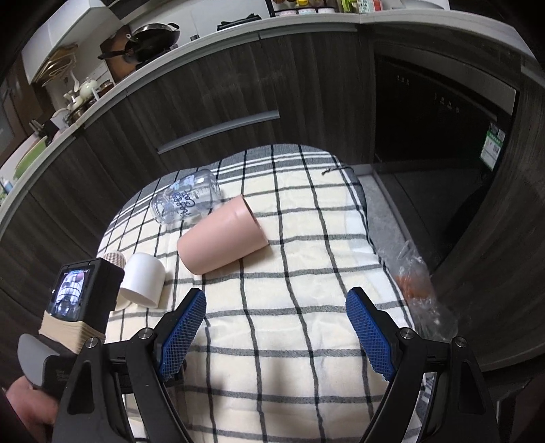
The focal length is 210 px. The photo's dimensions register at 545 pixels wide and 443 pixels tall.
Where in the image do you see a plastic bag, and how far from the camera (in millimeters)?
(419, 283), 509 millimeters

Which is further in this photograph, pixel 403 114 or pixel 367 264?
pixel 403 114

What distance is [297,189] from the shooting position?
0.343m

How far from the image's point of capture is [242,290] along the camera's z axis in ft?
0.829

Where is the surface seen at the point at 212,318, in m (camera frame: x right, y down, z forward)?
(-0.079, 0.103, 0.236)

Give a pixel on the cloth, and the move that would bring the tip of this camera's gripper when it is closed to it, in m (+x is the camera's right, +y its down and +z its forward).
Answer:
(306, 340), offset (0.031, 0.075, 0.070)

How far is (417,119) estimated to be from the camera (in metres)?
0.424

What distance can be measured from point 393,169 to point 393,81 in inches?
13.47

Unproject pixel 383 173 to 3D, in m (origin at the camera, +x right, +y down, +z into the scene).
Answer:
(0.466, -0.262, 0.799)

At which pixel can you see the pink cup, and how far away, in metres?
(221, 235), 0.239 metres

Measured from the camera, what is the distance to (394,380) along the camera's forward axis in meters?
0.051

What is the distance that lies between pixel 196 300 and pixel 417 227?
716mm

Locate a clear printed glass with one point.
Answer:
(185, 201)

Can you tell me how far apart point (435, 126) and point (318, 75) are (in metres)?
0.470

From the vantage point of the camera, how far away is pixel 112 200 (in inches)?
35.48

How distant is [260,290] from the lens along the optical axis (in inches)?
9.76

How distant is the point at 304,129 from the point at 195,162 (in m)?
0.516

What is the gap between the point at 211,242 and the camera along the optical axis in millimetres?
240

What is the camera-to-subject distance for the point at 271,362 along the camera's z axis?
19.1 centimetres

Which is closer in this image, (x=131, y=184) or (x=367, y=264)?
(x=367, y=264)
